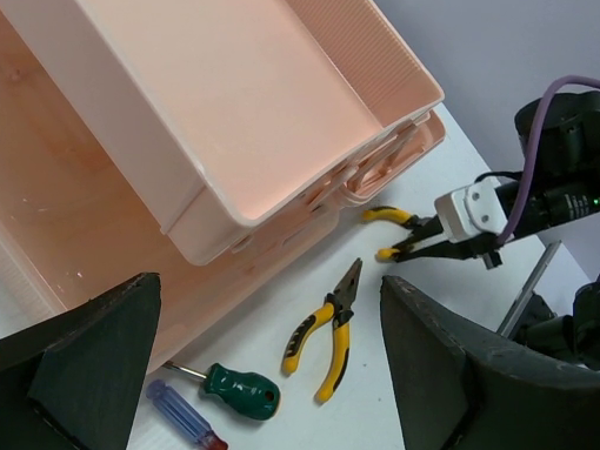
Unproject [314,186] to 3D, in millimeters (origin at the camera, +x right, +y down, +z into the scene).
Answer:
(6, -15, 181)

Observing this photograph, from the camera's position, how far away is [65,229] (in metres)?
0.341

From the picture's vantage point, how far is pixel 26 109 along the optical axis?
1.194 feet

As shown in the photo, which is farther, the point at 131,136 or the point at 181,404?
the point at 181,404

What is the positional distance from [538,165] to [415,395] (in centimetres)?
38.3

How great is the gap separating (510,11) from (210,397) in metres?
0.732

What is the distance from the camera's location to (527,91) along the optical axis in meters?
0.770

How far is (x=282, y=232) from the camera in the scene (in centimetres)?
29.7

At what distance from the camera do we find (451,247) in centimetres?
47.2

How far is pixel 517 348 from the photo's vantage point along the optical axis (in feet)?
0.288

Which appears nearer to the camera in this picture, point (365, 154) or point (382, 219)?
point (365, 154)

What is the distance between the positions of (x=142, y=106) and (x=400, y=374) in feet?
0.363

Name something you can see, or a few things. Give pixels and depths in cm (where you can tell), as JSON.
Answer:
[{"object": "blue screwdriver", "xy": [181, 411], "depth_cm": 32.0}, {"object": "purple cable", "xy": [599, 81]}, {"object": "green screwdriver", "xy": [246, 390], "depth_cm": 33.9}]

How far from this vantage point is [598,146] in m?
0.400

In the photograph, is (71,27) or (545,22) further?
(545,22)

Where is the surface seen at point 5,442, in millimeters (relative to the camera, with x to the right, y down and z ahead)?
(-45, 33, 68)

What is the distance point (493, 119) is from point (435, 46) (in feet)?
0.537

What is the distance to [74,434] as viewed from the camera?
0.090 metres
